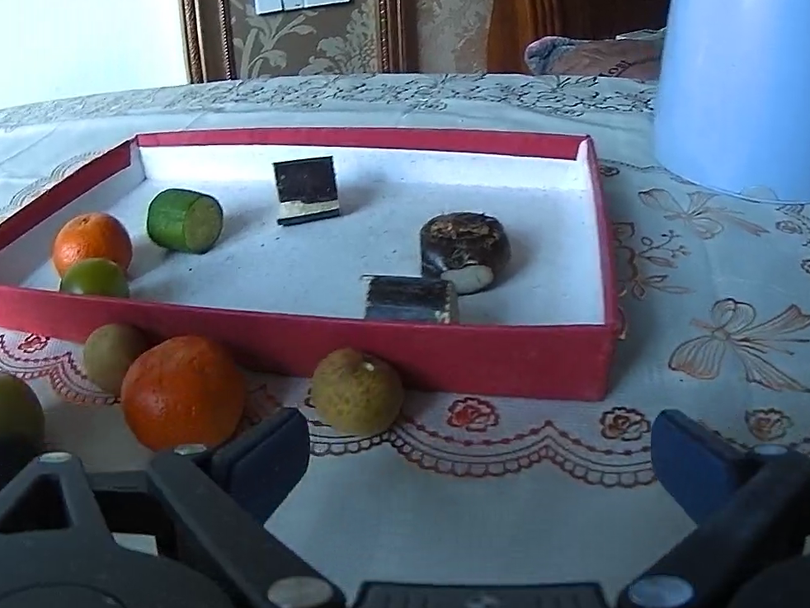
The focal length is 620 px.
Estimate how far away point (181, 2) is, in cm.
84.6
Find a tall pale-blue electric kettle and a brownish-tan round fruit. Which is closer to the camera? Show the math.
Tall pale-blue electric kettle: at (767, 92), depth: about 35.0 cm
Brownish-tan round fruit: at (355, 390), depth: about 18.9 cm
Comparison: 18.9 < 35.0
Closer: brownish-tan round fruit
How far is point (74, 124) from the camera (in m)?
0.563
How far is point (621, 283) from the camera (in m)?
0.283
